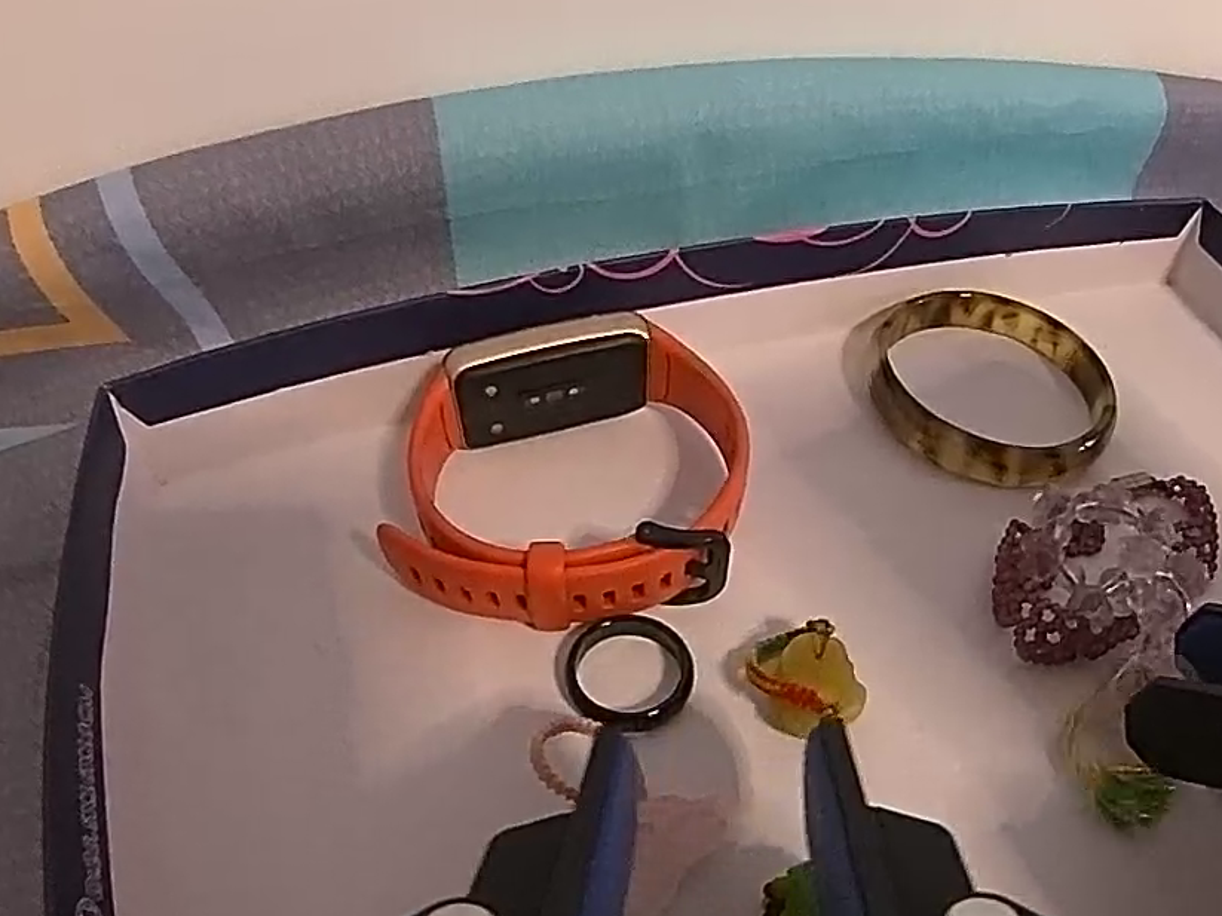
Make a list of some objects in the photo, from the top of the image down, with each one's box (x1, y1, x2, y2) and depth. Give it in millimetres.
1. brown patterned bangle: [869, 289, 1117, 488]; 190 mm
2. orange smartwatch: [377, 315, 750, 631]; 179 mm
3. purple beaded bracelet: [992, 475, 1219, 665]; 165 mm
4. yellow pendant: [742, 619, 867, 738]; 150 mm

